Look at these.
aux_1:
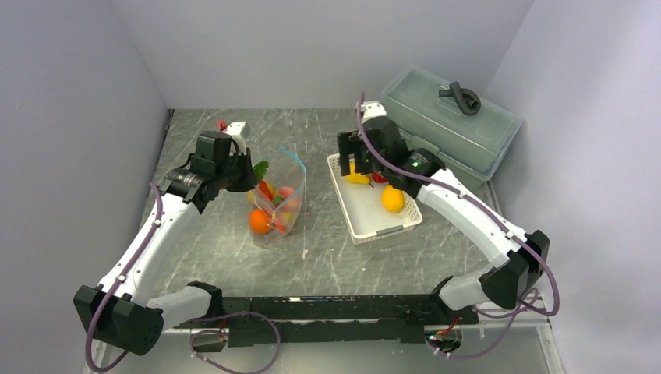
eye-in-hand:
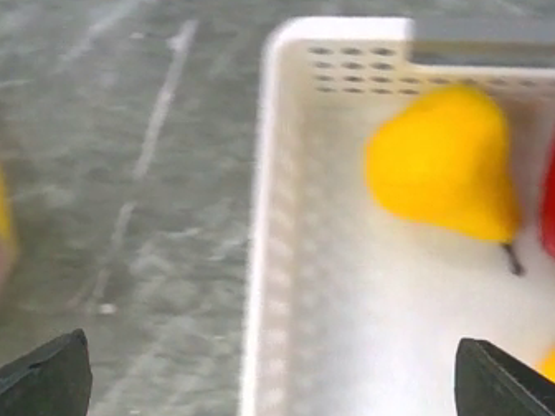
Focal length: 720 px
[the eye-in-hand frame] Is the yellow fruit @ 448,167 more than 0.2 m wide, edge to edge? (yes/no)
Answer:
no
